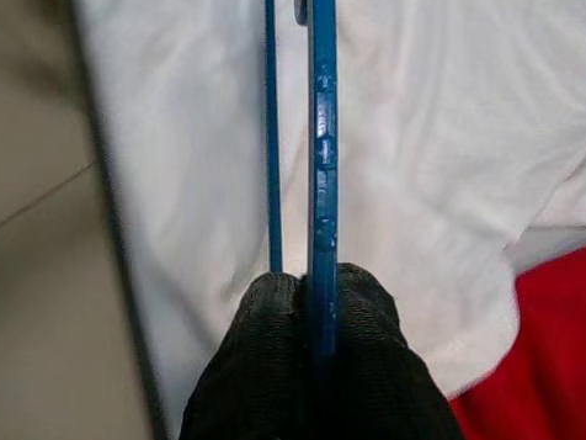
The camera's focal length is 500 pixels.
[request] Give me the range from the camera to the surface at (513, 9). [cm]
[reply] Approximately 33.5 centimeters.
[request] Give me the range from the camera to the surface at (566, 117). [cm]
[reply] Approximately 32.4 centimeters.
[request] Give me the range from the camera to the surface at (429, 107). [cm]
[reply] Approximately 23.7 centimeters.
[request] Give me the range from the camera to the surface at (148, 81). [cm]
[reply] Approximately 15.4 centimeters.
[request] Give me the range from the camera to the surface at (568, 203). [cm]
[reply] Approximately 29.2 centimeters.
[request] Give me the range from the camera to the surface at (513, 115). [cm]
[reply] Approximately 28.6 centimeters.
